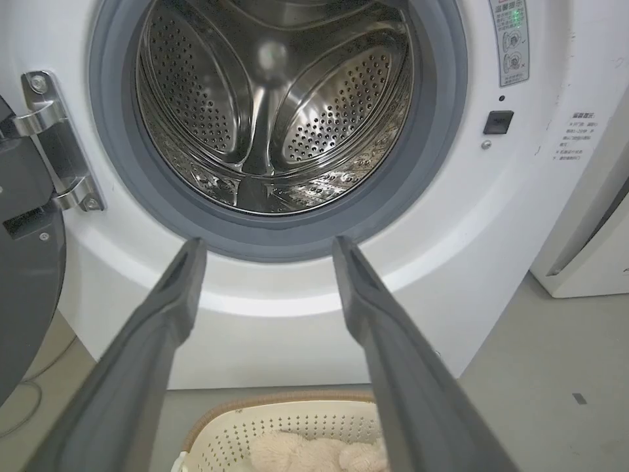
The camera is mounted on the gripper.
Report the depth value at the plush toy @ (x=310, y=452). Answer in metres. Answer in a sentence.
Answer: The camera is 0.425 meters from the plush toy @ (x=310, y=452).
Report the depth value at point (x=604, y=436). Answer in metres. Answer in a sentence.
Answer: The camera is 0.564 meters from point (x=604, y=436).
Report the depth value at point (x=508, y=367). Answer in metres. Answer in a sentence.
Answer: The camera is 0.655 meters from point (x=508, y=367).
